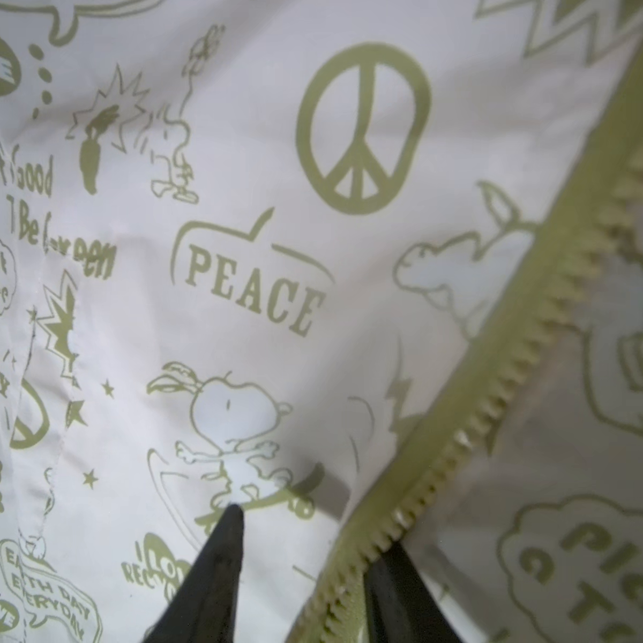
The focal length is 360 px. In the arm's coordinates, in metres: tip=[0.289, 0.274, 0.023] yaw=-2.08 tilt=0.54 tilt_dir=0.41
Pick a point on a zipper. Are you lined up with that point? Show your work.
Zipper: at (537, 334)
Spot straight below the gripper: (313, 506)
Gap right in the image ~ 0.049 m
Gap up in the image ~ 0.052 m
Image right, in the arm's axes = (cos(yaw), sin(yaw)) = (cos(-2.08), sin(-2.08)) = (-0.487, -0.873)
Image up, in the arm's axes = (-sin(yaw), cos(yaw)) = (0.873, -0.487)
Move = gap right * image right + gap up * image up = 0.049 * (-0.487, -0.873) + 0.052 * (0.873, -0.487) = (0.022, -0.068) m
New position = tip + move = (0.289, 0.274) + (0.022, -0.068) = (0.311, 0.206) m
Distance to move = sqrt(0.022**2 + (-0.068)**2) = 0.071 m
Lined up (within 0.02 m)? 0.071 >= 0.02, so no
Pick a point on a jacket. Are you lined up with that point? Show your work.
Jacket: at (231, 222)
Spot straight below the gripper: (313, 506)
Gap right in the image ~ -0.022 m
Gap up in the image ~ 0.075 m
Image right, in the arm's axes = (cos(yaw), sin(yaw)) = (cos(-2.08), sin(-2.08)) = (-0.487, -0.873)
Image up, in the arm's axes = (-sin(yaw), cos(yaw)) = (0.873, -0.487)
Move = gap right * image right + gap up * image up = -0.022 * (-0.487, -0.873) + 0.075 * (0.873, -0.487) = (0.076, -0.017) m
New position = tip + move = (0.289, 0.274) + (0.076, -0.017) = (0.365, 0.257) m
Distance to move = sqrt(0.076**2 + (-0.017)**2) = 0.078 m
Lined up (within 0.02 m)? 0.078 >= 0.02, so no
